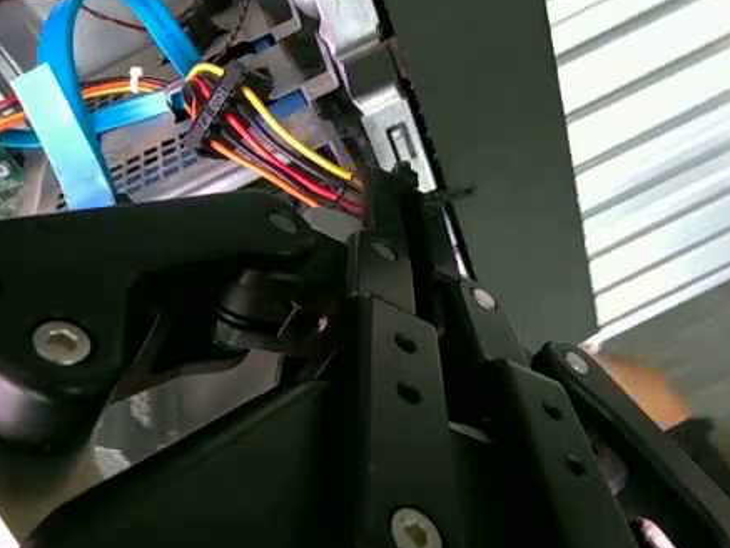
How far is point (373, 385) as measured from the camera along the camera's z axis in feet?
0.270

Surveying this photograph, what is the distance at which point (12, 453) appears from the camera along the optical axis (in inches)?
2.65

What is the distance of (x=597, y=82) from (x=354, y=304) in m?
0.334

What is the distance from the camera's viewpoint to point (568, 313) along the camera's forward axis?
0.222 metres

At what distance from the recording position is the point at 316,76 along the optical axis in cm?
21.6

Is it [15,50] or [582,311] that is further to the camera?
[15,50]

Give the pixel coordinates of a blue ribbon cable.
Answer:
(67, 94)

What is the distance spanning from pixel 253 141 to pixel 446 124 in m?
0.048

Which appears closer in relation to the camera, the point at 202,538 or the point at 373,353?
the point at 202,538

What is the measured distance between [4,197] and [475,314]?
0.851 ft

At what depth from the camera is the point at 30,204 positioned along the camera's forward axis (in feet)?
0.731

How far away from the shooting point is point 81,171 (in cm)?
11.3

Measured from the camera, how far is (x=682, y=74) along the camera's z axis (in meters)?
0.395

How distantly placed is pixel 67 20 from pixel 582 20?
29.9 cm

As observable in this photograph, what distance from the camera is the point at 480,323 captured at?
0.395 feet

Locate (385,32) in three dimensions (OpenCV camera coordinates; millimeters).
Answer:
(5, -56, 151)

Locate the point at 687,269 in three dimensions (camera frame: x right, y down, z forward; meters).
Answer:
(0.242, -0.003, 0.503)

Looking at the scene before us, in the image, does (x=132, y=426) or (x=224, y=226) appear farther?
(x=132, y=426)
